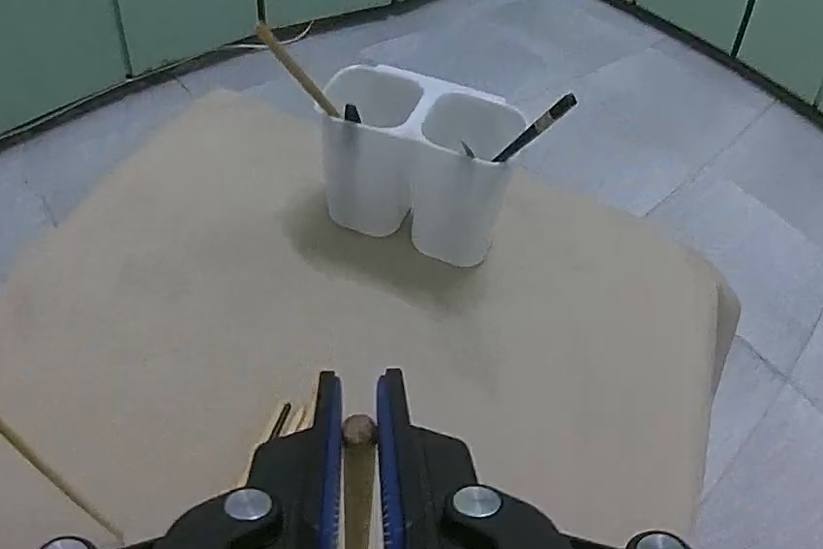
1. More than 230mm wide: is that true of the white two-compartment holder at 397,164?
No
